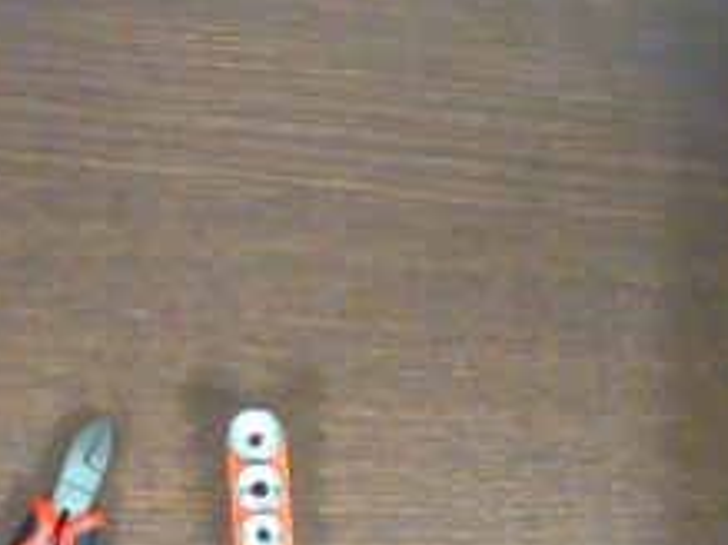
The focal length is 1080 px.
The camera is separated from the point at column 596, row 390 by 35.8 centimetres.
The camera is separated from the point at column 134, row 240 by 36.6 centimetres.
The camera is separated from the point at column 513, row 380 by 35.7 centimetres.
